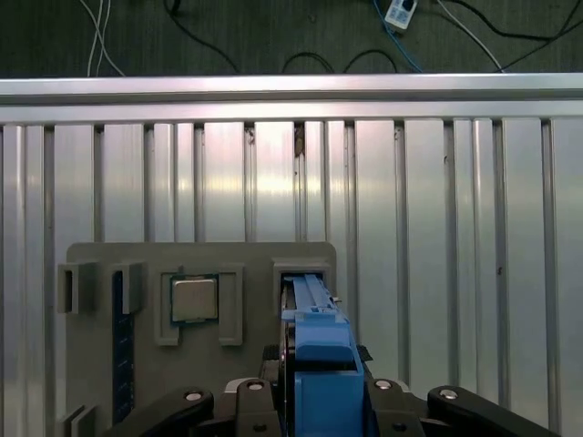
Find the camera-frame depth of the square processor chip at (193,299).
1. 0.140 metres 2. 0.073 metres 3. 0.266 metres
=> 3
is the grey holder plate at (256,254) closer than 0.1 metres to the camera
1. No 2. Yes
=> 1
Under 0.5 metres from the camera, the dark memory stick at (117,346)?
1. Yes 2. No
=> 1
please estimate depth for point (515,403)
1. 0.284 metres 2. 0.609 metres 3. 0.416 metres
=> 1
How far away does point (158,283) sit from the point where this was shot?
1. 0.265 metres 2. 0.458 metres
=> 1
